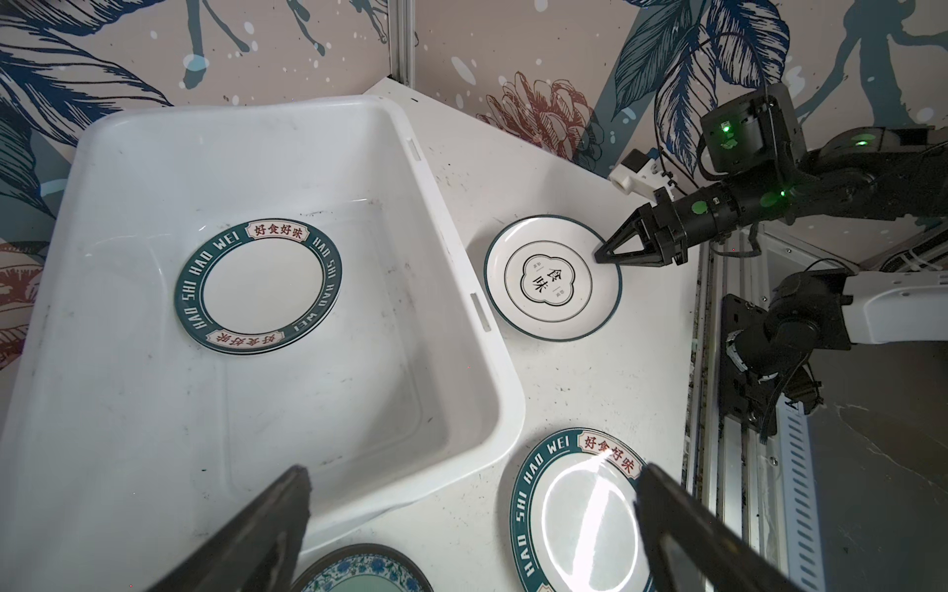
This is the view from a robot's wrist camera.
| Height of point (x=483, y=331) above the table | 15 centimetres |
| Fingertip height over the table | 29 centimetres |
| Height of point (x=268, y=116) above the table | 14 centimetres |
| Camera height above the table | 40 centimetres |
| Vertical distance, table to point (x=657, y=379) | 0 centimetres |
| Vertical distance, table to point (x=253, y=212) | 2 centimetres |
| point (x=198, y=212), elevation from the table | 3 centimetres |
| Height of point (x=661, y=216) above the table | 15 centimetres |
